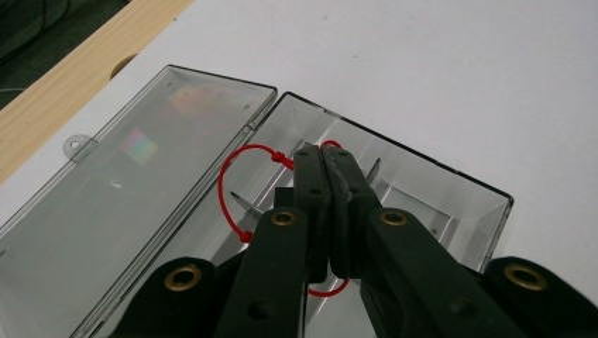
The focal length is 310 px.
farther target (the spot at pixel (299, 75), the spot at pixel (267, 197)):
The spot at pixel (299, 75).
farther target (the spot at pixel (405, 164), the spot at pixel (365, 165)):
The spot at pixel (365, 165).
farther target (the spot at pixel (116, 69), the spot at pixel (529, 130)):
The spot at pixel (116, 69).
